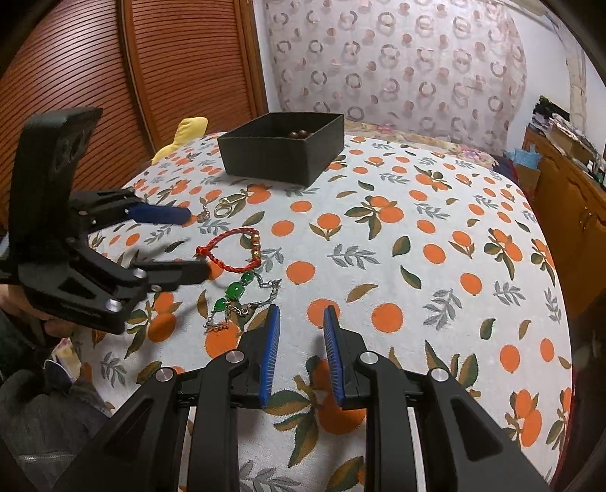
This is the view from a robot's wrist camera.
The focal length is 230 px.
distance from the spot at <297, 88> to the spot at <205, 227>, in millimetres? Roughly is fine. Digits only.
2257
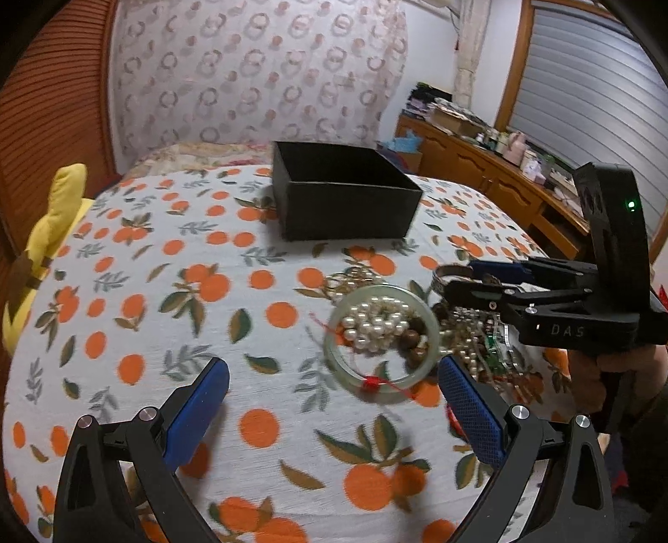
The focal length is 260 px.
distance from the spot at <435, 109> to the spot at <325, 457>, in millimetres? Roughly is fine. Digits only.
2179
